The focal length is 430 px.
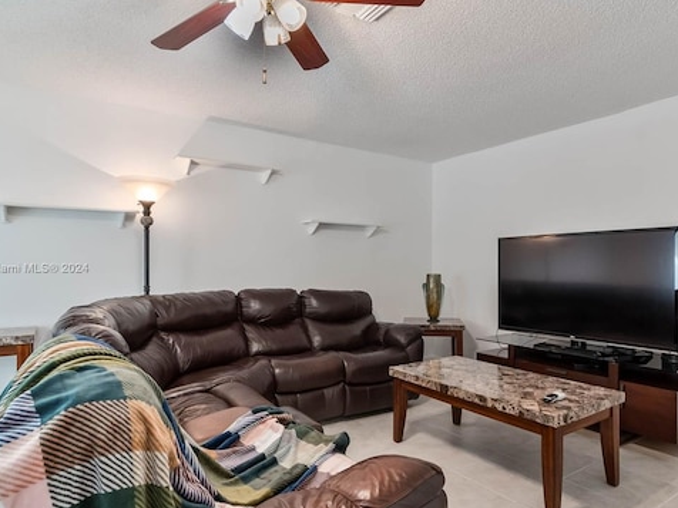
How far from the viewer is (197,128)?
3692 mm

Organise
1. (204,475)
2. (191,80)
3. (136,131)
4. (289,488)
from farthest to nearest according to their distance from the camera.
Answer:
(136,131) → (191,80) → (289,488) → (204,475)

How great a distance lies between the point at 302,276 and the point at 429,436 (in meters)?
1.95

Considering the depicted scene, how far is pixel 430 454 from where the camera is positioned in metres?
2.58

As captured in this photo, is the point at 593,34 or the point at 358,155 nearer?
the point at 593,34

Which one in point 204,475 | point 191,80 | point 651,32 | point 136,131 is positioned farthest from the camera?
point 136,131

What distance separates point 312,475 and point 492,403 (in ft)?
3.67

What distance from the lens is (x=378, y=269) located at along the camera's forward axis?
15.4 feet

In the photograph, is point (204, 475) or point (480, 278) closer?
point (204, 475)

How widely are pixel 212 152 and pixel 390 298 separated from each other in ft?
7.73

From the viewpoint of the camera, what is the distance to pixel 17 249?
3055 millimetres

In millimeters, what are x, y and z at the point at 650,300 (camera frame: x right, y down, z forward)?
(2014, 305, 2654)

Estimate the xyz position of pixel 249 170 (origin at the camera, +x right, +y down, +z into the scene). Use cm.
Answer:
(-79, -75, 393)

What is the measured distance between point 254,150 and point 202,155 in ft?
1.54

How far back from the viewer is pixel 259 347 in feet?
11.1

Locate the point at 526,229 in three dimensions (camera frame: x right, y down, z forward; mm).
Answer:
(1795, -229, 4012)

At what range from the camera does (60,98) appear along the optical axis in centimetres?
321

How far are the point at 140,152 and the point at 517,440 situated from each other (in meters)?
3.51

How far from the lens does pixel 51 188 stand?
10.4 feet

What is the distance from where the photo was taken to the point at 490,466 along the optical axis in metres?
2.42

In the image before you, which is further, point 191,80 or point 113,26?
point 191,80

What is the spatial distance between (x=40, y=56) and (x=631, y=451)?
4319mm

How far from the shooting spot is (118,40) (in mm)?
2438
